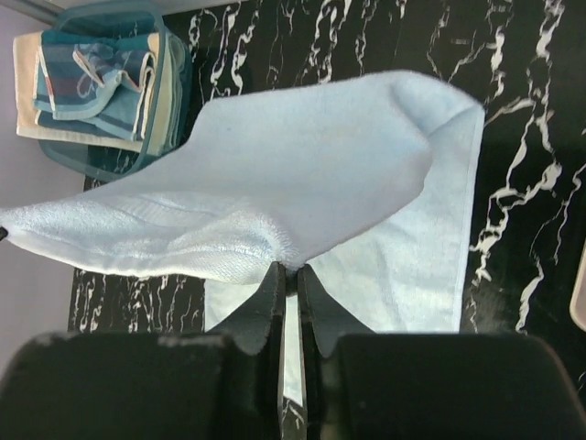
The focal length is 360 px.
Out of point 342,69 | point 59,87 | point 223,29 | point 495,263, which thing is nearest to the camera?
point 495,263

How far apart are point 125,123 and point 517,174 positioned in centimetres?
53.0

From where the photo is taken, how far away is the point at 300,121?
0.398 metres

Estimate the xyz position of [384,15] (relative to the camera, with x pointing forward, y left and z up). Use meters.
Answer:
(0.365, -0.090, 0.214)

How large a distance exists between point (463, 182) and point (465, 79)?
9.4cm

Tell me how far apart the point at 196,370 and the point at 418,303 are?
1.115 feet

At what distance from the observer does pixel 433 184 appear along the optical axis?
0.336 m

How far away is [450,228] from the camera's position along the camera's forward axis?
327 mm

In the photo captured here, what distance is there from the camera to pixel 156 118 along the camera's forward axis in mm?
500

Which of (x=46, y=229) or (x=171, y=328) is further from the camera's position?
(x=171, y=328)

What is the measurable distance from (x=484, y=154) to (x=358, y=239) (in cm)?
14.3

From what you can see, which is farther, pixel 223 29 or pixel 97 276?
pixel 97 276

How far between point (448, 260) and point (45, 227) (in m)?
0.342

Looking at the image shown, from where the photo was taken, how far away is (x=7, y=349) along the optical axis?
0.698 m

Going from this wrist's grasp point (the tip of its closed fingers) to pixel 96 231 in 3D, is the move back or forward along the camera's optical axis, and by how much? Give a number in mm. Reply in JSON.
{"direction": "forward", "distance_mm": 112}

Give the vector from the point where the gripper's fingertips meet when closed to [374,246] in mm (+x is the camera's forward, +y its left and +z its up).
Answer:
(219, -81, -3)

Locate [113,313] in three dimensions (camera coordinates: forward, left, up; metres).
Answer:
(0.638, 0.328, -0.161)

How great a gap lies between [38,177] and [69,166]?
146 mm

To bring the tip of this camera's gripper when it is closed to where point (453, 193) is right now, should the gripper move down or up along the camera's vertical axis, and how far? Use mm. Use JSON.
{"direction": "up", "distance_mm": 47}

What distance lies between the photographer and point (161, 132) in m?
0.512

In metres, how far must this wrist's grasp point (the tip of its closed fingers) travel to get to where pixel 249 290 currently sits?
0.322

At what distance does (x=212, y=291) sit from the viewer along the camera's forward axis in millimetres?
497

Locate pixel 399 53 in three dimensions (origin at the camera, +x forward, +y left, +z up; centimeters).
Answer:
(35.6, -10.3, 17.0)

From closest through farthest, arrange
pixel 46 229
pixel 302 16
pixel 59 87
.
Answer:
pixel 46 229, pixel 302 16, pixel 59 87

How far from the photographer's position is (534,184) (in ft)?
0.956

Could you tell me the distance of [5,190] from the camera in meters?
0.637

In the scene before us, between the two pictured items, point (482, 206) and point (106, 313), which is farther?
point (106, 313)
